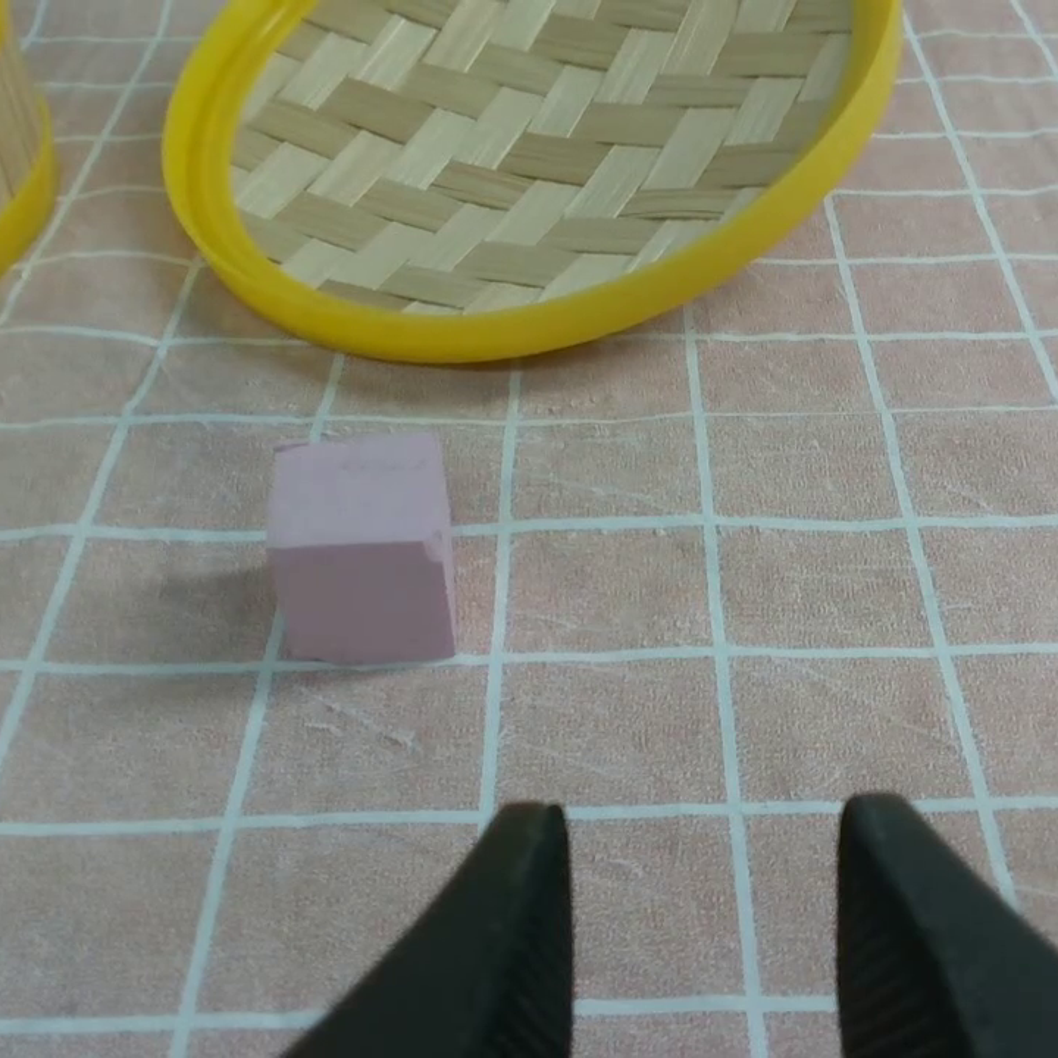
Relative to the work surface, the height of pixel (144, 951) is 0.0 cm.
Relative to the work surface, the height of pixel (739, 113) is 3.8 cm.
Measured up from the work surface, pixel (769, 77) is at 4.5 cm.
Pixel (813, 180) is 4.6 cm above the work surface.
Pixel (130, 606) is 0.0 cm above the work surface.
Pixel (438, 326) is 1.6 cm above the work surface.
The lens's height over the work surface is 21.6 cm.
